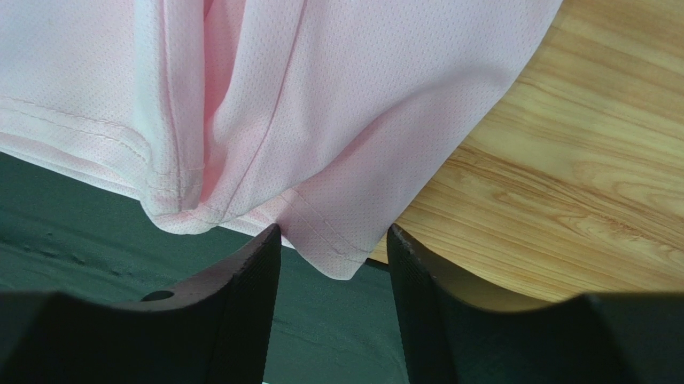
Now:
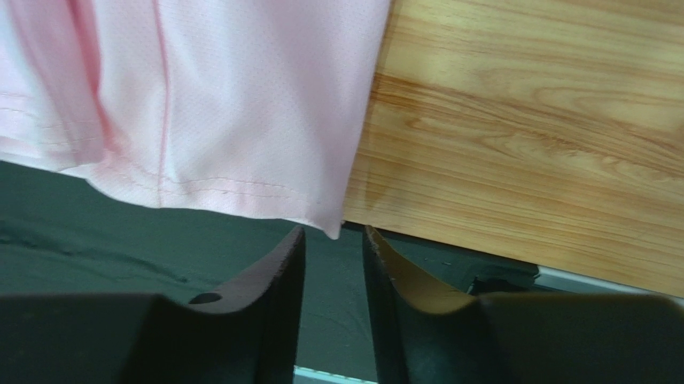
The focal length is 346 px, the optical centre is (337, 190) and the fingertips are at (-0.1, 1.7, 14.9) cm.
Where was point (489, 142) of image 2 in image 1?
[563, 220]
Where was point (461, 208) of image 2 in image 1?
[522, 273]
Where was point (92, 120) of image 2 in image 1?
[200, 167]
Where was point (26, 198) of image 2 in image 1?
[83, 215]
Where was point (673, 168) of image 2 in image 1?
out of view
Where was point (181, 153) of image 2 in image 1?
[261, 193]
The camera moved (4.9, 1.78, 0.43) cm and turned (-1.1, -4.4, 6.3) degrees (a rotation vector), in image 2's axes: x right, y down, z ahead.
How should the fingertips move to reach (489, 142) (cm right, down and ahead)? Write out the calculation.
In image 1: (563, 220)
Lens distortion: small
Corrected for the turn = (563, 220) rotated by (1.1, 4.4, -6.3) degrees = (604, 187)
Disparity in x = 604 - 489 = 115 px
Pixels from centre = 604 - 337 = 267 px
Depth = (focal length * move right - pixels from centre * move ahead) / disparity = (346 * 4.9 - 267 * 0.43) / 115 = (1695.4 - 114.81) / 115 = 1580.59 / 115 = 13.7 cm
Right of the camera = (x - centre x) * depth / focal length = (489 - 337) * 13.7 / 346 = 6.0 cm
Down from the camera = (y - centre y) * depth / focal length = (142 - 190) * 13.7 / 346 = -1.9 cm
Offset = (right, down, depth) - fingertips = (6.0, -1.9, 13.7) - (-0.1, 1.7, 14.9) = (6.1, -3.6, -1.2) cm
Between the fingers? no
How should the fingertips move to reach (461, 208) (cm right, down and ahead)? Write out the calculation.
In image 1: (522, 273)
Lens distortion: small
Corrected for the turn = (522, 273) rotated by (1.1, 4.4, -6.3) degrees = (565, 247)
Disparity in x = 565 - 461 = 104 px
Pixels from centre = 565 - 337 = 228 px
Depth = (focal length * move right - pixels from centre * move ahead) / disparity = (346 * 4.9 - 228 * 0.43) / 104 = (1695.4 - 98.04) / 104 = 1597.36 / 104 = 15.4 cm
Right of the camera = (x - centre x) * depth / focal length = (461 - 337) * 15.4 / 346 = 5.5 cm
Down from the camera = (y - centre y) * depth / focal length = (208 - 190) * 15.4 / 346 = 0.8 cm
Offset = (right, down, depth) - fingertips = (5.5, 0.8, 15.4) - (-0.1, 1.7, 14.9) = (5.6, -0.9, 0.5) cm
Between the fingers? no
